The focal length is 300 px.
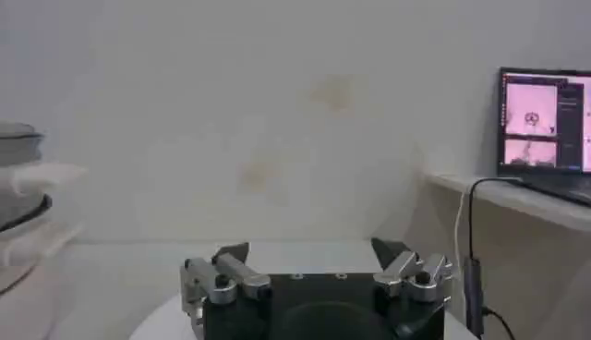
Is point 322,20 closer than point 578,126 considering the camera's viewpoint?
Yes

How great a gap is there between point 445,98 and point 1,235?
734 mm

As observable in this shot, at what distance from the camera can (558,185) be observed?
2.159 feet

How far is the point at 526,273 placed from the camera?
0.73m

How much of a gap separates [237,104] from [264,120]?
0.06 metres

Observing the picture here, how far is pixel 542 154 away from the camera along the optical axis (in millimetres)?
660

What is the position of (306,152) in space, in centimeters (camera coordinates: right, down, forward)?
(1.7, -4.5, 62.8)

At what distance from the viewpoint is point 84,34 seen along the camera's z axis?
526 mm

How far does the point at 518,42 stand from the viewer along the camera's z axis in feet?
2.17

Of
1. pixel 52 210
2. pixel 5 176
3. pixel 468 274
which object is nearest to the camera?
pixel 5 176

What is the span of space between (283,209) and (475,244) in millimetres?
466

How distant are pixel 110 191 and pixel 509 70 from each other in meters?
0.88

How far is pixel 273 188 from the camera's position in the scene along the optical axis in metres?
0.63

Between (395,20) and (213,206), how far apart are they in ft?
1.74

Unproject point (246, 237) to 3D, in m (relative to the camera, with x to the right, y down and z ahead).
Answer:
(-0.109, 0.133, 0.635)

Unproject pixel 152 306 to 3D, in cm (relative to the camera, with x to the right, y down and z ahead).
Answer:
(-19.2, 17.5, 39.6)

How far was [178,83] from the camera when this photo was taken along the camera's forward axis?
56.7 centimetres

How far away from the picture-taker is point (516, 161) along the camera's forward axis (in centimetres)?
66.3

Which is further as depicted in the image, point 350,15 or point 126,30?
point 350,15

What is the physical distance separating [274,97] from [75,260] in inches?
18.04

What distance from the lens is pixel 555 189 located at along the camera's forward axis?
503 mm

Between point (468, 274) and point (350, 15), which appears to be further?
point (350, 15)

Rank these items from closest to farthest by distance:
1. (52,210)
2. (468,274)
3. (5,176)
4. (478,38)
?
(5,176) < (468,274) < (52,210) < (478,38)
